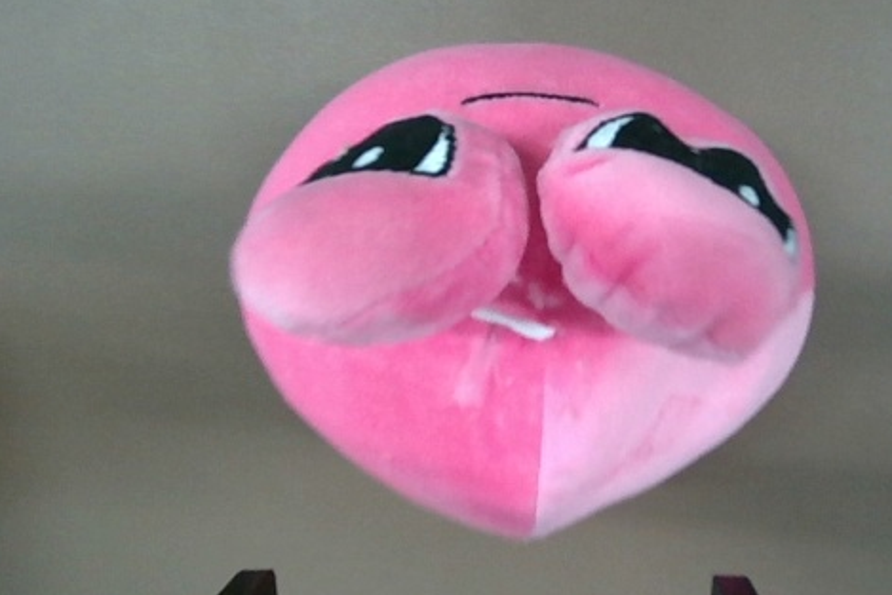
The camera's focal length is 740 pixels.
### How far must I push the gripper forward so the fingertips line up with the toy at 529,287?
Approx. 0.4 inches

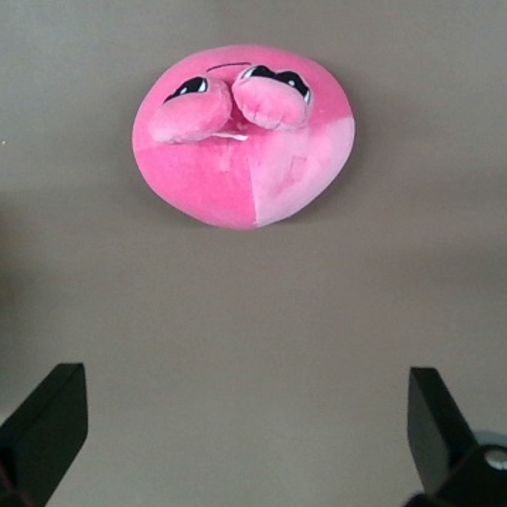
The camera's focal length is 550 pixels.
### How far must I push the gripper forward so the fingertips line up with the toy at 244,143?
Approx. 9.7 inches

